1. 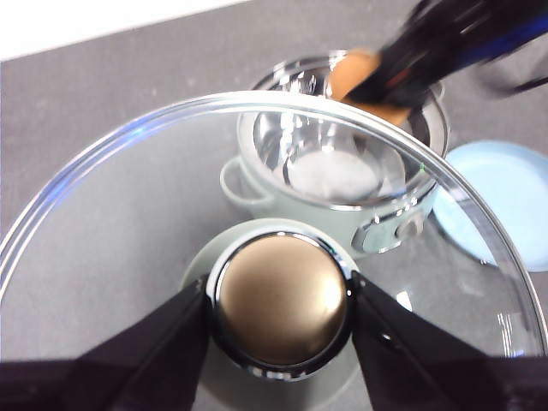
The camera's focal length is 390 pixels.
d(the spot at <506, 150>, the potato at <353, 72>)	308 mm.
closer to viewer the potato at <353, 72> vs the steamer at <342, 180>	The potato.
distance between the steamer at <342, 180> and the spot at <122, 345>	438 mm.
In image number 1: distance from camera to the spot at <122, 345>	84 mm.
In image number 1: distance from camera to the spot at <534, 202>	525 mm.
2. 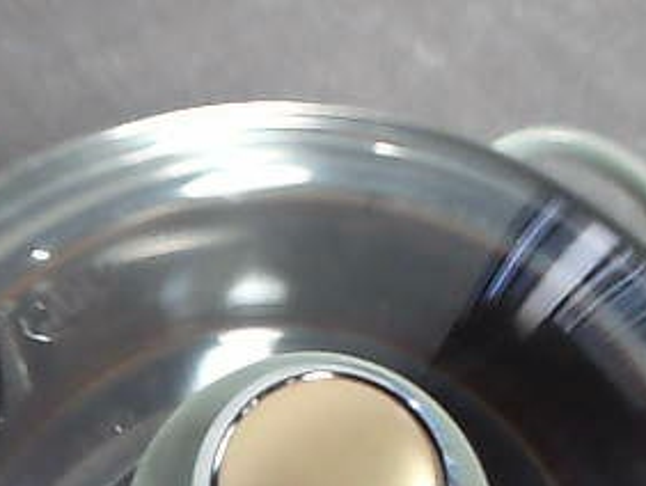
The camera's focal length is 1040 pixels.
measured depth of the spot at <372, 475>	185 mm.
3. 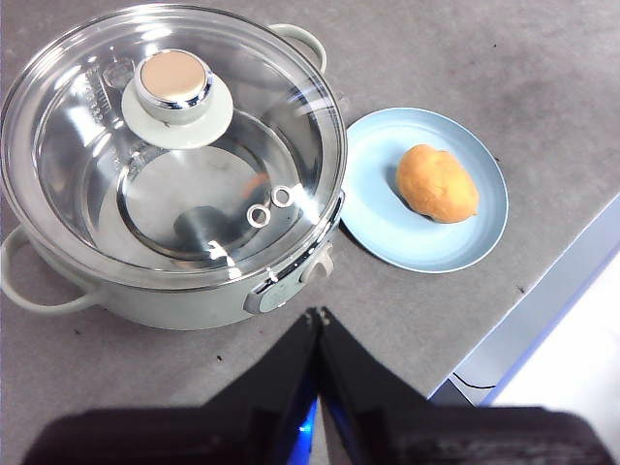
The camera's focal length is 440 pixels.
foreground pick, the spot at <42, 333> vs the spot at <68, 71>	The spot at <68, 71>.
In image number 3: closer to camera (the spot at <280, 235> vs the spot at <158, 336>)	The spot at <280, 235>.
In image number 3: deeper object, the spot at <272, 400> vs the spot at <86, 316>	The spot at <86, 316>.
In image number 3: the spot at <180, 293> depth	281 mm.
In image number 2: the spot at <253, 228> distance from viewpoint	294 mm.
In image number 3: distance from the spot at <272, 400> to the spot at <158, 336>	348 mm.
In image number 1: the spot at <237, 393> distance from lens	117 mm.
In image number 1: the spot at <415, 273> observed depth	483 mm.
